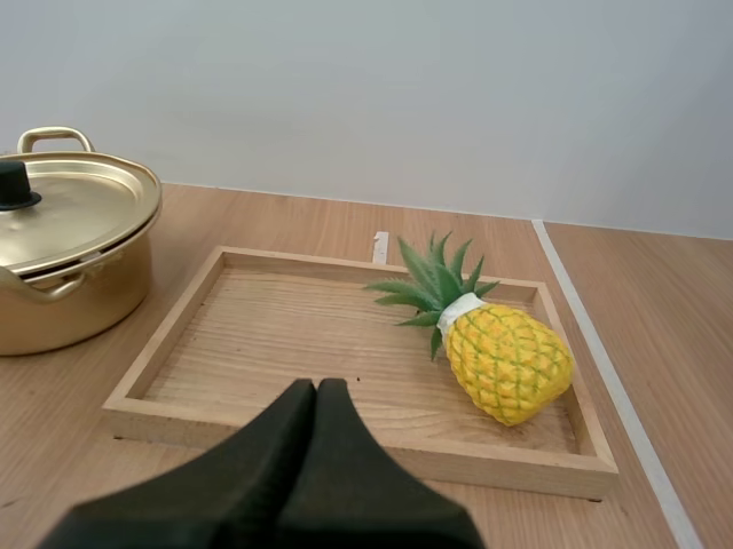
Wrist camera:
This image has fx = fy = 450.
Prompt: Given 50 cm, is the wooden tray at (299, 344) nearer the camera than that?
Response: Yep

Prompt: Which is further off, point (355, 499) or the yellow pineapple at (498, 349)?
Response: The yellow pineapple at (498, 349)

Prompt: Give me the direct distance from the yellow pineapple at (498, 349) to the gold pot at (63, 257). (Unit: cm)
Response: 23.8 cm

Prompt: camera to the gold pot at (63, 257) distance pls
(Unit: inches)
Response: 9.4 in

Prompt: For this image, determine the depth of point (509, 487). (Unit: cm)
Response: 22.9 cm

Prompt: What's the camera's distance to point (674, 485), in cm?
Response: 23.8 cm

